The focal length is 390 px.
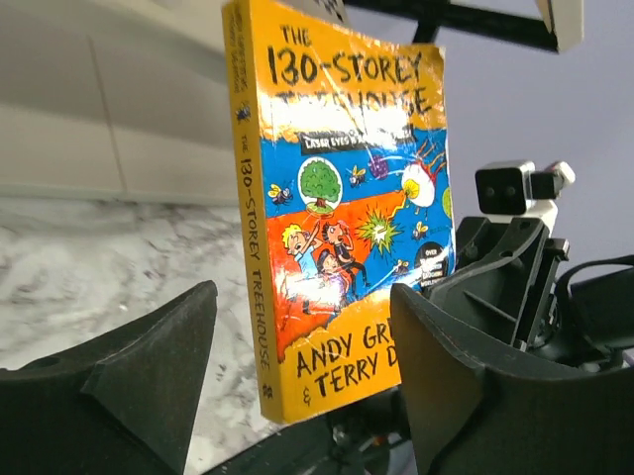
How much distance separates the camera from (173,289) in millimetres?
430

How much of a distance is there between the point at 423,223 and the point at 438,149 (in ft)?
0.157

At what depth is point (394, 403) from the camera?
58.3cm

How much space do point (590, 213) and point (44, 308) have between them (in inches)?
32.33

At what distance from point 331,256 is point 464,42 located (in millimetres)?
836

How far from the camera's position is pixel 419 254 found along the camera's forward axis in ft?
0.745

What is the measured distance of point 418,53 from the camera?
0.234 m

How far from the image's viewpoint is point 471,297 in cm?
24.2

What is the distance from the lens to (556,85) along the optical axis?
0.733 metres

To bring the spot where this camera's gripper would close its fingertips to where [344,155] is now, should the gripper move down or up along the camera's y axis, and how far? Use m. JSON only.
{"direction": "up", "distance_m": 0.064}

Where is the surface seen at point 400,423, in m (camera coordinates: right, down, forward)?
(0.120, 0.270, 0.575)

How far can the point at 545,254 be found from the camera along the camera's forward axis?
274 millimetres

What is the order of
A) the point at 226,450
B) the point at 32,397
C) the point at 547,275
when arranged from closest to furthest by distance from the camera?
the point at 32,397
the point at 547,275
the point at 226,450

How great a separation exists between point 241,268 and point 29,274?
242 mm

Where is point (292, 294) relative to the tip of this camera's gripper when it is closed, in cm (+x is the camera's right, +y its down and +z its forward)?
(-0.6, 0.5, 3.1)

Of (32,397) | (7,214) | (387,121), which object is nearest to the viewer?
(32,397)

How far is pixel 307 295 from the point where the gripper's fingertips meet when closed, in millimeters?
36

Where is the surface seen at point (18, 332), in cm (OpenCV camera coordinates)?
(-24.1, 7.2, 30.6)

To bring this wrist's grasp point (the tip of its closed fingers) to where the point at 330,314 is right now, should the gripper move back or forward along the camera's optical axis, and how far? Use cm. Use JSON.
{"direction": "forward", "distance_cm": 4.2}

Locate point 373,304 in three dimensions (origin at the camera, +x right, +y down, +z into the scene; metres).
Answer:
(0.029, 0.033, 0.207)

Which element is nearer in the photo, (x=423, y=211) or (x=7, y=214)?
(x=423, y=211)

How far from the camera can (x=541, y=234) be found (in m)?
0.268

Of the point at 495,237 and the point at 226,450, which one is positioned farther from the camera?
the point at 226,450

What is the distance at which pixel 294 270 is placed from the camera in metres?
0.181

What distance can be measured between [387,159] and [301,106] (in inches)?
2.35

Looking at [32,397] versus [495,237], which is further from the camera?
[495,237]

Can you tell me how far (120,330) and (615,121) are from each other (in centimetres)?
84.4
